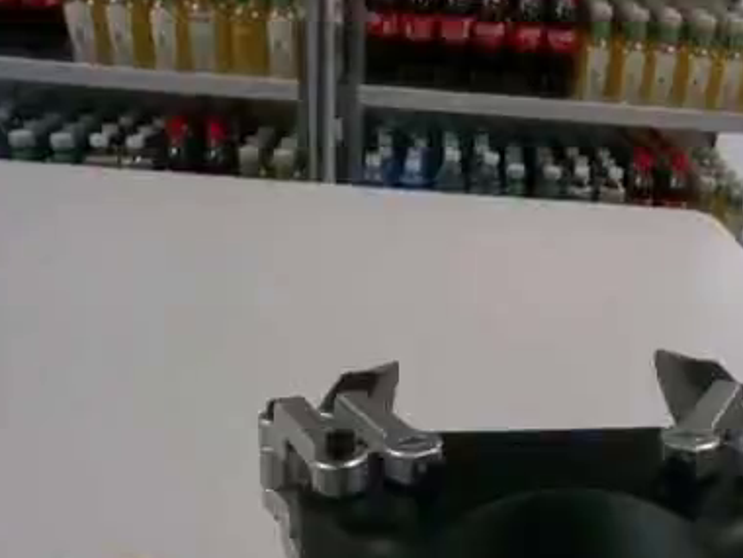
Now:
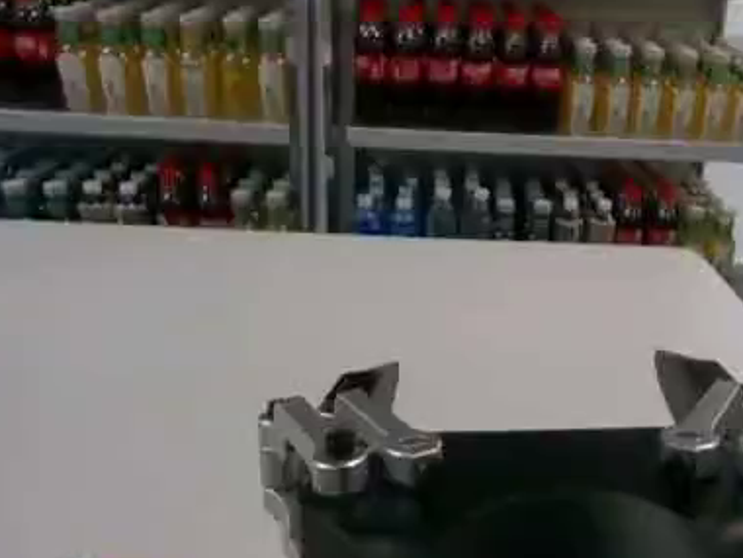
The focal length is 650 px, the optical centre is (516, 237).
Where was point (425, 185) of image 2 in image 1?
[434, 147]
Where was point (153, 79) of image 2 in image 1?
[161, 30]
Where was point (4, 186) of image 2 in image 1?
[11, 137]
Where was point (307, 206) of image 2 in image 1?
[315, 165]
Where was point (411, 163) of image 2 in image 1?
[421, 124]
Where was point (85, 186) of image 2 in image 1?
[92, 140]
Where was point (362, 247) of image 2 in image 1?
[370, 201]
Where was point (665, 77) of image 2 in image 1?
[682, 43]
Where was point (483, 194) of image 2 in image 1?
[494, 159]
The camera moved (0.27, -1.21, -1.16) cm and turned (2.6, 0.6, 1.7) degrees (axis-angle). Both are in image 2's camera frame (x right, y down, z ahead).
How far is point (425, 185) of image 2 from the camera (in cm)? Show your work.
In image 1: (434, 147)
Lens distortion: small
Without the rotation = (434, 147) rotated by (-2.6, -0.6, -1.7) degrees = (425, 179)
Disparity in y = 179 − 185 = -6 px, too small to triangulate
Depth ≈ 148.7 cm
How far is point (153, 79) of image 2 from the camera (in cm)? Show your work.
In image 1: (161, 30)
Lens distortion: small
Without the rotation = (161, 30) rotated by (-2.6, -0.6, -1.7) degrees = (151, 72)
Disparity in y = 72 − 79 = -7 px, too small to triangulate
Depth ≈ 122.9 cm
